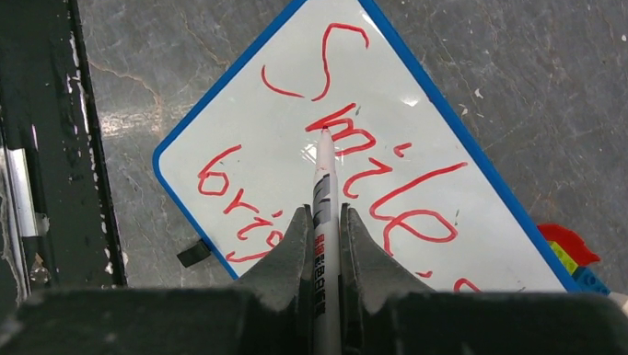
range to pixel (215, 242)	315 mm
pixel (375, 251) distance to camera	98 mm
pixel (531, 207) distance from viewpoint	392 mm
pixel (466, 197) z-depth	218 mm
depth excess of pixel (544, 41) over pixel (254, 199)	126 mm
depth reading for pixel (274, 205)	278 mm
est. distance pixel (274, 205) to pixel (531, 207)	274 mm
